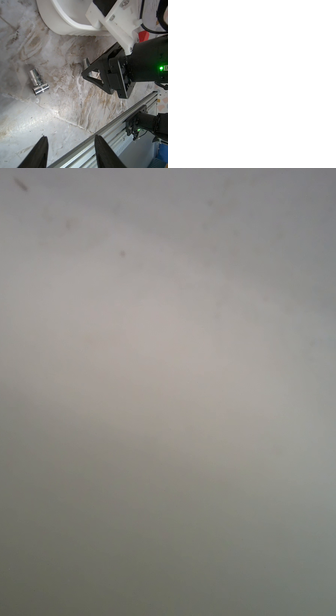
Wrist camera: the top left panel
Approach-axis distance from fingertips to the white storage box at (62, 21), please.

9.2 centimetres

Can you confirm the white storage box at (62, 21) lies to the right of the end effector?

No

